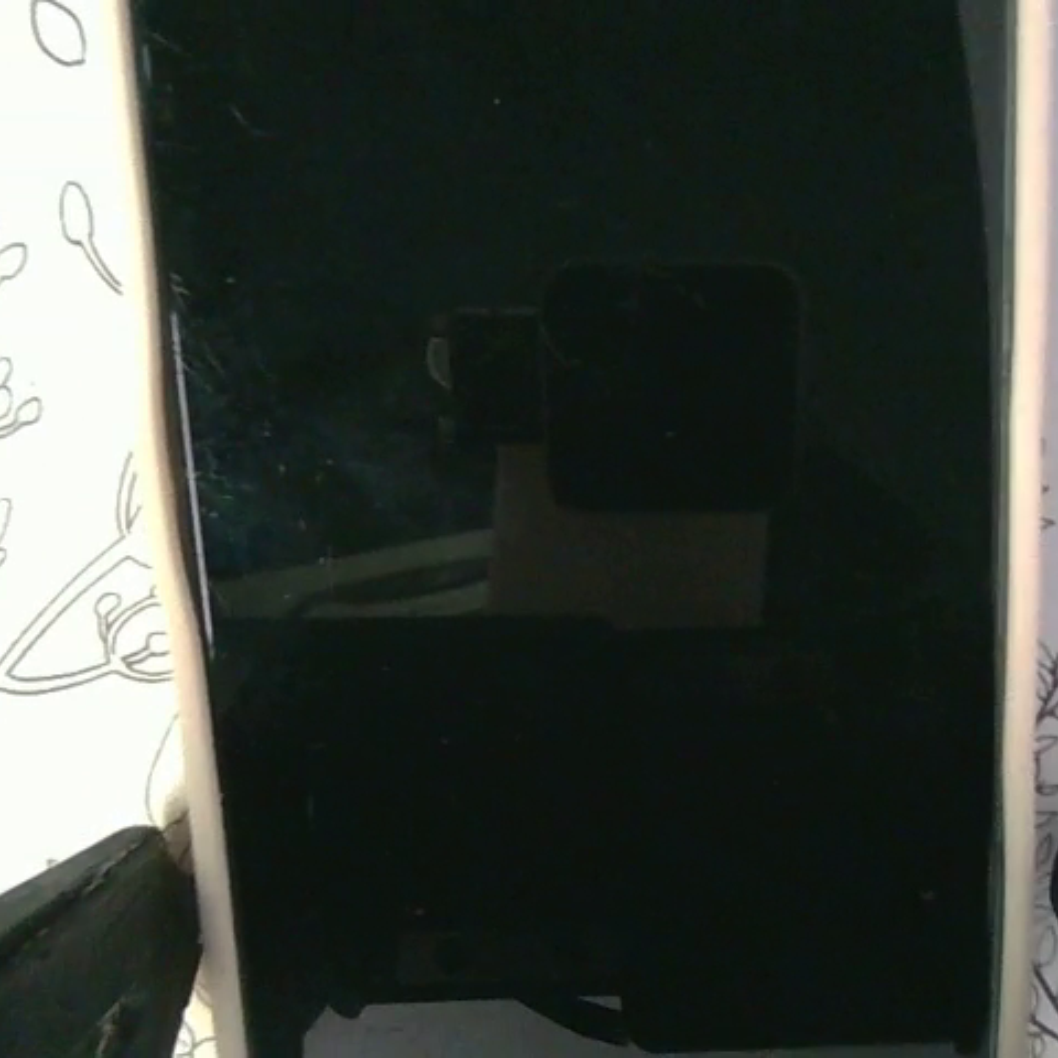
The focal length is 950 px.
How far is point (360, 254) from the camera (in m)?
0.085
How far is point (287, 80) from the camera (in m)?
0.084
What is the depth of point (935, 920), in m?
0.095
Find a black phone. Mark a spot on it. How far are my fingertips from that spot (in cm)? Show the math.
Where the fingertips would meet: at (646, 874), depth ≈ 9.5 cm
Black phone: at (574, 236), depth ≈ 8.5 cm
Ahead = object depth - fingertip depth = 8.5 - 9.5 = -1.0 cm
Right of the fingertips ≈ -0.7 cm
Down from the fingertips ≈ -6.1 cm
Distance = √(ahead² + right² + down²) = √((-1.0)² + (-0.7)² + (-6.1)²) = 6.2 cm
